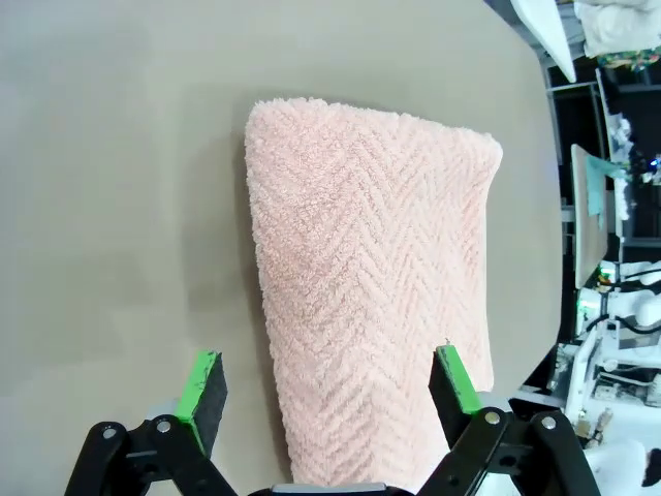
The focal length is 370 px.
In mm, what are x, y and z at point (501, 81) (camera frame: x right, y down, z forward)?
(240, -241, 448)

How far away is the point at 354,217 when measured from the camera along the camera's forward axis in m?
0.176

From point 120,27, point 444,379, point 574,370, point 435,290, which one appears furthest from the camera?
point 574,370

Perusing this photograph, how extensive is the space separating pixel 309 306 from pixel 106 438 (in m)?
0.106

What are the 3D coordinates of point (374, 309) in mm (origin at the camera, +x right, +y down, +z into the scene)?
(22, 28, 185)

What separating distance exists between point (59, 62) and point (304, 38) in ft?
0.511

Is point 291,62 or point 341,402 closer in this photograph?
point 341,402

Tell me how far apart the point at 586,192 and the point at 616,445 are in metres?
1.245

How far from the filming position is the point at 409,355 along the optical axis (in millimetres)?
203

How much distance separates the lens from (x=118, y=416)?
0.496 feet

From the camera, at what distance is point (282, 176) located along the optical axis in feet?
0.540

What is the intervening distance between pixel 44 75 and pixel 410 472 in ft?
0.995

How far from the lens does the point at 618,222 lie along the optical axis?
294.3 centimetres

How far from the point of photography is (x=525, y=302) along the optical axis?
501 millimetres

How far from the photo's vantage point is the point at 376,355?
186mm

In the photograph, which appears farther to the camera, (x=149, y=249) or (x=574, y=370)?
(x=574, y=370)

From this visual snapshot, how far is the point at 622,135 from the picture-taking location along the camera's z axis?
9.279ft

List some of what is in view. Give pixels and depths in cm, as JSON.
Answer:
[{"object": "towel", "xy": [372, 300], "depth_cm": 18.4}]
